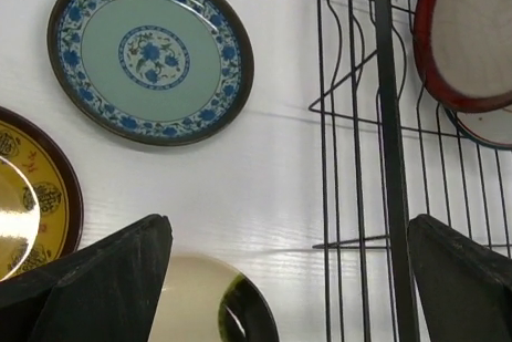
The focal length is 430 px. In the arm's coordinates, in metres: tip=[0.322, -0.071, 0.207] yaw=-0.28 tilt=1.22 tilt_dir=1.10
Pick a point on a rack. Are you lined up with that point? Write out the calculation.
Rack: pixel (389, 142)
Where the gripper would land if lowered straight down: (179, 263)
Gap right in the image: about 0.084 m
Gap up in the image: about 0.059 m
Image right, in the arm's axes = (cos(yaw), sin(yaw)) = (cos(-0.28), sin(-0.28)) = (0.961, -0.276)
Image up, in the arm's axes = (-sin(yaw), cos(yaw)) = (0.276, 0.961)
Move = gap right * image right + gap up * image up = 0.084 * (0.961, -0.276) + 0.059 * (0.276, 0.961) = (0.097, 0.034) m
New position = tip + move = (0.322, -0.071) + (0.097, 0.034) = (0.419, -0.037) m
Distance to move = sqrt(0.097^2 + 0.034^2) = 0.103 m
Lined up (within 0.02 m)? 0.103 >= 0.02, so no
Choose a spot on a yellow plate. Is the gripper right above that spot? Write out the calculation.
Yellow plate: pixel (13, 186)
Where the gripper would land if lowered straight down: (179, 263)
Gap right in the image: about -0.109 m
Gap up in the image: about 0.046 m
Image right, in the arm's axes = (cos(yaw), sin(yaw)) = (cos(-0.28), sin(-0.28)) = (0.961, -0.276)
Image up, in the arm's axes = (-sin(yaw), cos(yaw)) = (0.276, 0.961)
Move = gap right * image right + gap up * image up = -0.109 * (0.961, -0.276) + 0.046 * (0.276, 0.961) = (-0.092, 0.074) m
New position = tip + move = (0.322, -0.071) + (-0.092, 0.074) = (0.230, 0.003) m
Distance to move = sqrt((-0.092)^2 + 0.074^2) = 0.118 m
Lined up (within 0.02 m)? 0.118 >= 0.02, so no
